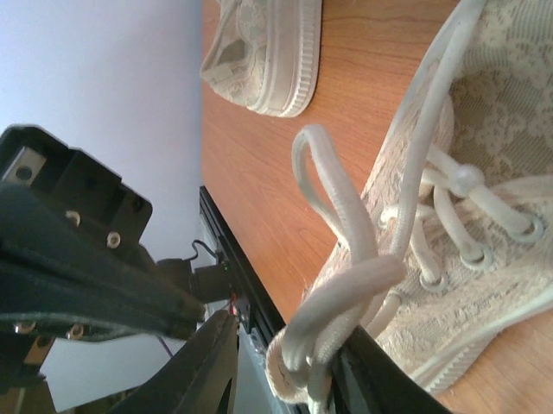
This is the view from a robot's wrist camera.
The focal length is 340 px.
Q1. On a mirror-reversed display of this view, which side of the shoe seen at (260,64) would the white bead seen at (467,177) show up on, left or right?
A1. Left

Q2. If this photo were flipped top-to-bottom, would the white bead seen at (467,177) appear to the left or right of the shoe seen at (260,64)?
A2. Right

Q3. Subtracting the camera distance of the white bead seen at (467,177) from that of the shoe seen at (260,64), is the result positive or negative?
A3. Positive

